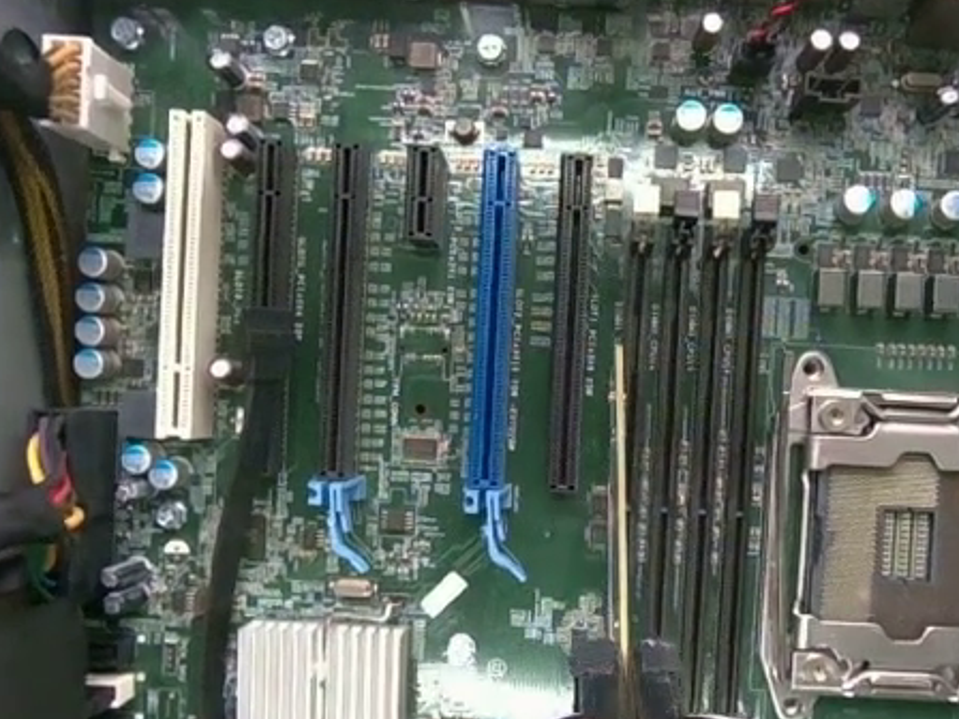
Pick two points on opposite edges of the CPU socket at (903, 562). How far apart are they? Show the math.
Actual span ≈ 8.4 cm
Opposite edges: (896, 698), (912, 392)
Span in pixels = √((912 − 896)² + (698 − 392)²) = 306 px
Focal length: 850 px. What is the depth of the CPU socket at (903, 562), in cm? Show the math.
Distance = focal length × actual span ÷ span in pixels = 850 × 8.4 ÷ 306 = 23.3 cm
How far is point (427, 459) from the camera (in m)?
0.23
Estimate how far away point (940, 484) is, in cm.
23.2
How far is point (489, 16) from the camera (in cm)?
23.3
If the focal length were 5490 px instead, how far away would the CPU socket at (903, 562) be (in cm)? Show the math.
Distance = focal length × actual span ÷ span in pixels = 5490 × 8.4 ÷ 306 = 150.7 cm
